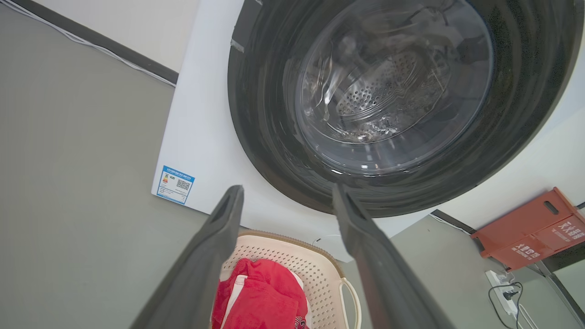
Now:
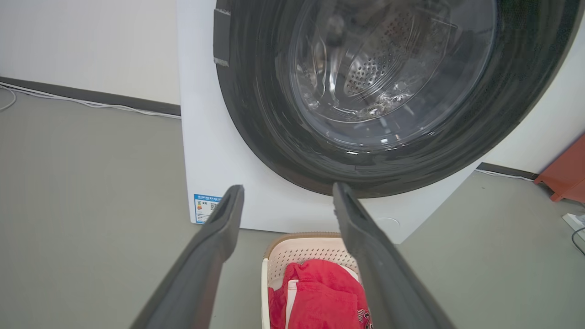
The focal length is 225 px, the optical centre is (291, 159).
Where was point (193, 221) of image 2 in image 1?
[153, 192]
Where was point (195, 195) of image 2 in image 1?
[165, 167]
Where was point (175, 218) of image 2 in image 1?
[133, 184]
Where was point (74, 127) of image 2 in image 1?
[46, 57]
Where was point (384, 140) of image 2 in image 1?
[364, 166]
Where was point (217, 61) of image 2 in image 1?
[234, 44]
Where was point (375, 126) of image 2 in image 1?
[359, 151]
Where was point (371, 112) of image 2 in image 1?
[359, 138]
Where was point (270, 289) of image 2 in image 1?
[219, 280]
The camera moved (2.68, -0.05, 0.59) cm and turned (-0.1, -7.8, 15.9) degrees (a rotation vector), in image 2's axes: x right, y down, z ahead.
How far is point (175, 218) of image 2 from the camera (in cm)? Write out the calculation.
Same point in image 1: (133, 184)
Lens distortion: small
Corrected for the turn = (133, 184) rotated by (0.1, 7.8, -15.9) degrees = (186, 217)
Disparity in x = 186 − 175 = 11 px
Pixels from centre = 186 − 291 = -105 px
Depth = (focal length × move right − pixels from centre × move ahead) / disparity = (225 × 2.68 − (-105) × 0.59) / 11 = (603 − (-61.95)) / 11 = 664.95 / 11 = 60.5 cm
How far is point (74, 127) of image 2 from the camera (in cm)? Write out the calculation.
Same point in image 1: (46, 57)
Lens distortion: too large to triangulate
Estimated depth ≈ 81.0 cm
